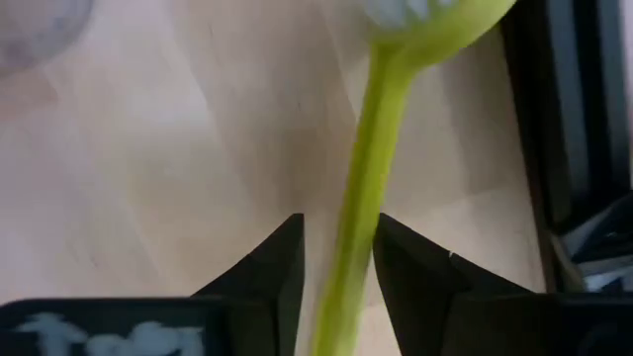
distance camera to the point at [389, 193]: 126 millimetres
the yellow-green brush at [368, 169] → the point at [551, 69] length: 70 millimetres
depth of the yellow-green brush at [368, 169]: 99 millimetres
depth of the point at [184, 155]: 118 millimetres
